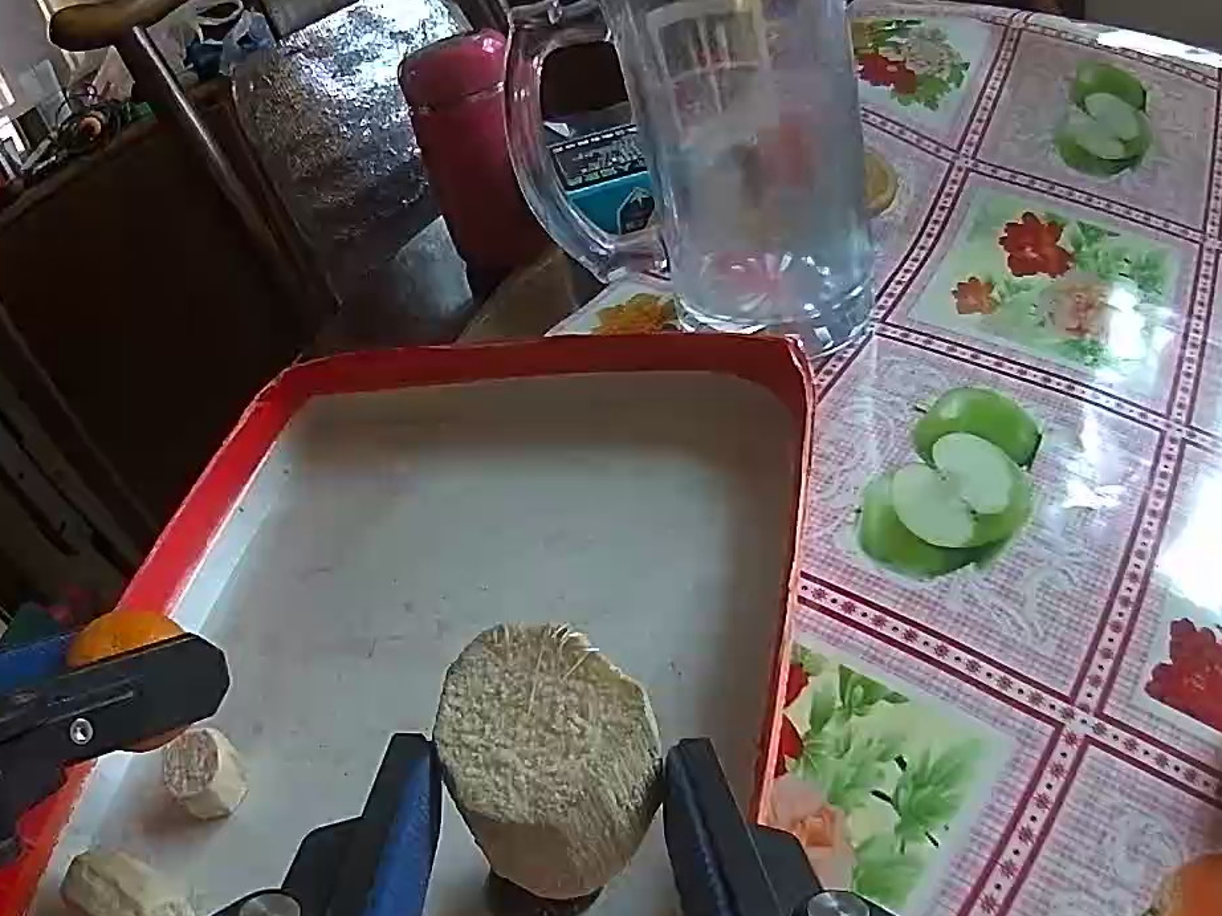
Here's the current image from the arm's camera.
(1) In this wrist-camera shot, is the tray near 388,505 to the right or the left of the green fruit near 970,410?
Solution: Left
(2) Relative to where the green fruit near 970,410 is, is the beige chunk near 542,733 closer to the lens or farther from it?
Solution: Closer
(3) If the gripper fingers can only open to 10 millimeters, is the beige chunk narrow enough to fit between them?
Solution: No
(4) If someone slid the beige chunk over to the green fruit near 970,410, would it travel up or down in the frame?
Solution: Up
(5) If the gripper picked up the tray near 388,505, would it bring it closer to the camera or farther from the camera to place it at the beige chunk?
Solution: Closer
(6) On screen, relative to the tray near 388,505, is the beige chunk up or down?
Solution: Down
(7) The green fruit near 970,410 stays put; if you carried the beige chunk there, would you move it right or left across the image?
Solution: Right
